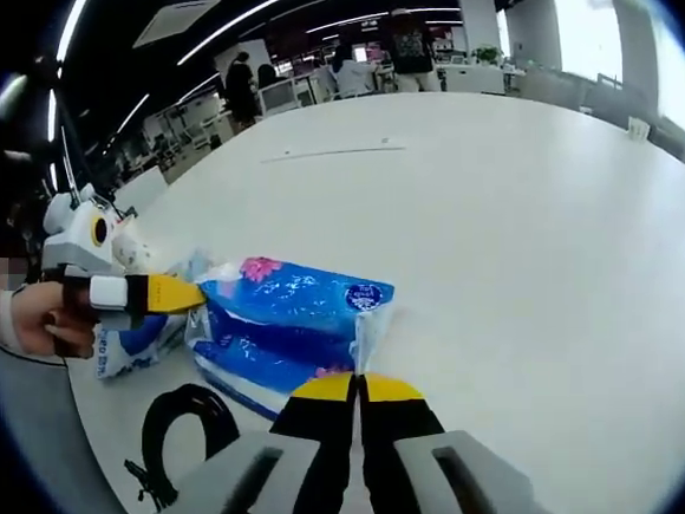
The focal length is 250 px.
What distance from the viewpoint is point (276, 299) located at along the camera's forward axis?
15.7 cm

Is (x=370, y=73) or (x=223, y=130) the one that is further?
(x=223, y=130)

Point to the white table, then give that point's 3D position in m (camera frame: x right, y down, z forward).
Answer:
(532, 213), at (0.187, -0.045, 0.193)

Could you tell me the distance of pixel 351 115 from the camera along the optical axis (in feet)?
1.991

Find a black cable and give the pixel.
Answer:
(178,431)

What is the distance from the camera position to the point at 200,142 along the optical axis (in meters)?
4.016

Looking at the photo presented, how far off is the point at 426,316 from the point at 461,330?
0.025 meters

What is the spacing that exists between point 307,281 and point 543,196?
0.264 metres

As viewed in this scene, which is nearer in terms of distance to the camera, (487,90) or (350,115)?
(350,115)

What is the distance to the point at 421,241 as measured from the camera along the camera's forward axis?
0.203 m

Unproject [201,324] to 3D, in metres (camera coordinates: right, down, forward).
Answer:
(-0.107, 0.050, 0.162)

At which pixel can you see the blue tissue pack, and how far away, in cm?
[291,325], 14.3 cm

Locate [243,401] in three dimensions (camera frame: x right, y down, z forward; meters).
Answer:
(-0.065, 0.093, 0.134)

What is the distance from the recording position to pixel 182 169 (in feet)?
12.445

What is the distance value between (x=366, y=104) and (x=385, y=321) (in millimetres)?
762

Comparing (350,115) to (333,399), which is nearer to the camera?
(333,399)

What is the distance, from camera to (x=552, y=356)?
104mm

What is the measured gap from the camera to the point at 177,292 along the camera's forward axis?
15.2 cm

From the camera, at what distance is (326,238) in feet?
0.778

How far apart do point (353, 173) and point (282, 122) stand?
24.93 inches
